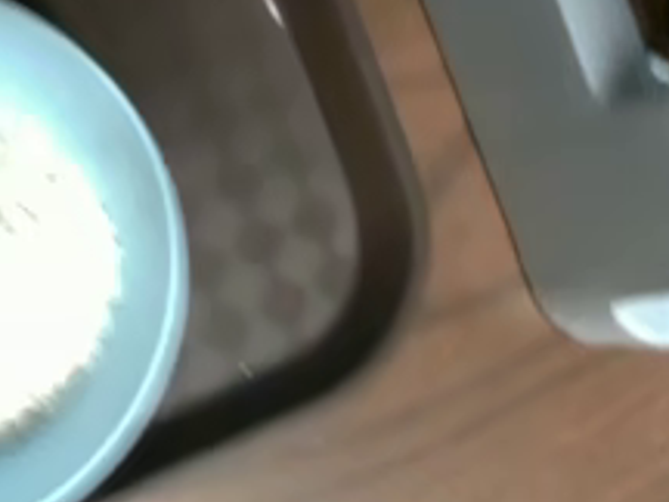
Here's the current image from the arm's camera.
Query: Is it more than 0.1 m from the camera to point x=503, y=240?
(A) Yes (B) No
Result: (A)
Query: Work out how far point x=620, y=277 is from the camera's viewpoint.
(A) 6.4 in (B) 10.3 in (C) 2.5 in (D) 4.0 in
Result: (B)
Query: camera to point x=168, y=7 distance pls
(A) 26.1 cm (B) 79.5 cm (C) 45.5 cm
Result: (A)
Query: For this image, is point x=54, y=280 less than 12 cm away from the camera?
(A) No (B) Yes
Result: (A)
